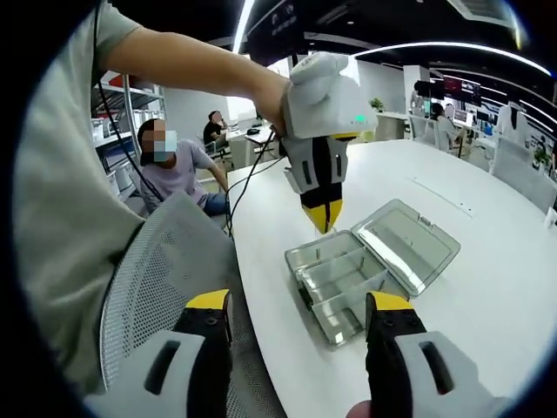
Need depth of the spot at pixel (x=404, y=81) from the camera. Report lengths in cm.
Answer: around 373.3 cm
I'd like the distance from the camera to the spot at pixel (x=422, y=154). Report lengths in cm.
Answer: around 77.0 cm
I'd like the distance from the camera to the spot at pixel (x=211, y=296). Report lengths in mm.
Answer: around 97 mm
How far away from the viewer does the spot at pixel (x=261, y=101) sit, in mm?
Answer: around 174 mm
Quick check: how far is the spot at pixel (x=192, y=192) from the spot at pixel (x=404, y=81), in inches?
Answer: around 243.8 in
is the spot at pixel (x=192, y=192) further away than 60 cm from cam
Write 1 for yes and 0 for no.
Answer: 1
